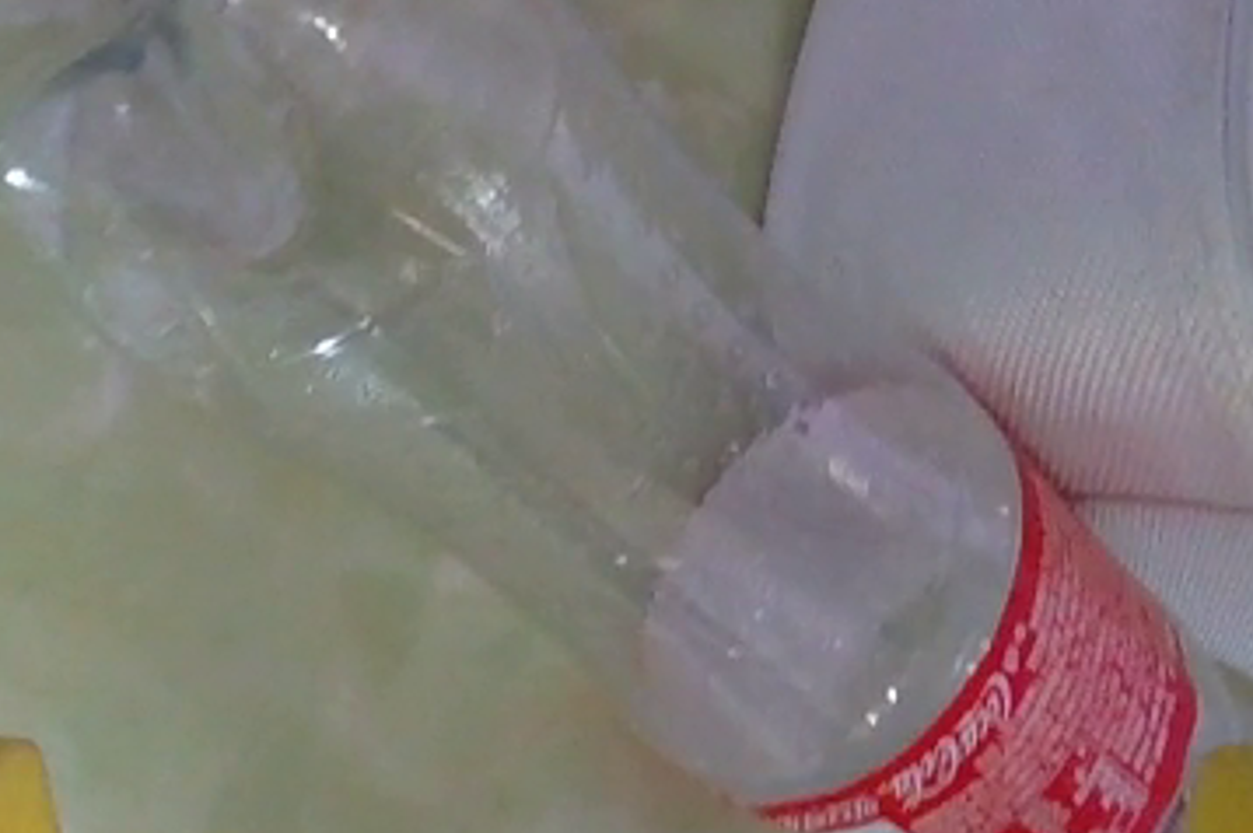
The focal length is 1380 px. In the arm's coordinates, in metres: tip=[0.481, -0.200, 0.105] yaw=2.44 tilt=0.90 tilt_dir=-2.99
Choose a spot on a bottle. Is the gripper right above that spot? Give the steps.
Bottle: at (348, 183)
Where the gripper would land: (149, 612)
Error right in the picture ≈ -0.001 m
Error up in the picture ≈ 0.044 m
Picture right, in the arm's axes = (cos(yaw), sin(yaw)) = (cos(2.44), sin(2.44)) = (-0.764, 0.645)
Picture up, in the arm's axes = (-sin(yaw), cos(yaw)) = (-0.645, -0.764)
Move = error right × picture right + error up × picture up = -0.001 × (-0.764, 0.645) + 0.044 × (-0.645, -0.764) = (-0.028, -0.034) m
New position = tip + move = (0.481, -0.200) + (-0.028, -0.034) = (0.453, -0.234) m
Length of the move = √((-0.028)² + (-0.034)²) = 0.044 m
Lined up (within 0.02 m)? 0.044 ≥ 0.02, so no
